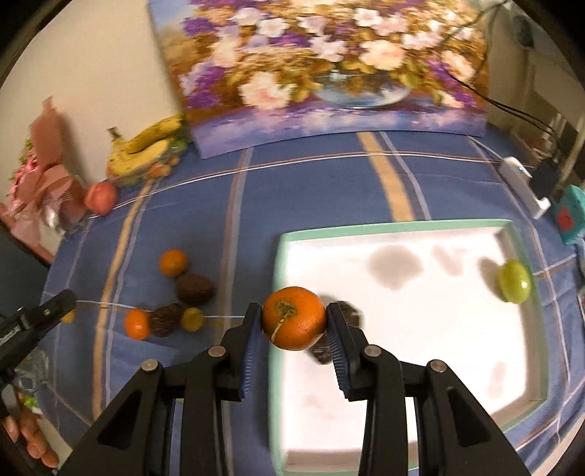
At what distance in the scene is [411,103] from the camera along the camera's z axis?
0.28 meters

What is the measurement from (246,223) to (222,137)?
0.648 ft

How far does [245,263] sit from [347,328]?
0.581ft

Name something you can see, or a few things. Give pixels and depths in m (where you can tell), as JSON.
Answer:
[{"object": "white tray", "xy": [402, 226], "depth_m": 0.209}, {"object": "white charger", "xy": [523, 183]}, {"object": "green fruit", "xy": [514, 281]}, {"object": "orange", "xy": [294, 318], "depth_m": 0.107}, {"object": "dark fruit", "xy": [351, 311], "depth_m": 0.173}]

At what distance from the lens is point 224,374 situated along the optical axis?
6.9 centimetres

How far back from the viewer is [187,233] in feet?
0.95

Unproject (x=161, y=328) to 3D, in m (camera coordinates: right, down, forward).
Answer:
(-0.141, 0.084, 0.205)

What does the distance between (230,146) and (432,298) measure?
0.39m

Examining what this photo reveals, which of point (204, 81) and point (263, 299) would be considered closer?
point (263, 299)

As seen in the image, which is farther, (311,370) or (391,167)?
(391,167)

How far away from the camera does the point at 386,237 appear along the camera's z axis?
0.728ft

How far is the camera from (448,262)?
20.3cm

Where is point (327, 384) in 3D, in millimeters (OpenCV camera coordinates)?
(31, 117, 171)

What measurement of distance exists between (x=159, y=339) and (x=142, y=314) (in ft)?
0.12

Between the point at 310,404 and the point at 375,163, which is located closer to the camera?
the point at 310,404

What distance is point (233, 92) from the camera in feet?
0.96

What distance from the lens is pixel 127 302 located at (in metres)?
0.25

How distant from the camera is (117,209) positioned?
1.240ft
